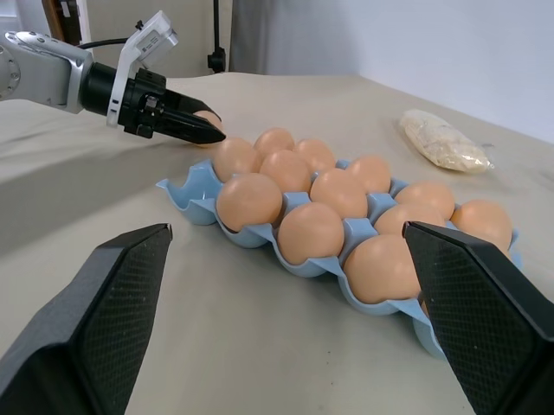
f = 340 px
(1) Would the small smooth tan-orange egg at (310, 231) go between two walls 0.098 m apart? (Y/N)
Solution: Y
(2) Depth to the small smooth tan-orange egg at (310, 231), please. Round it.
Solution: 0.21 m
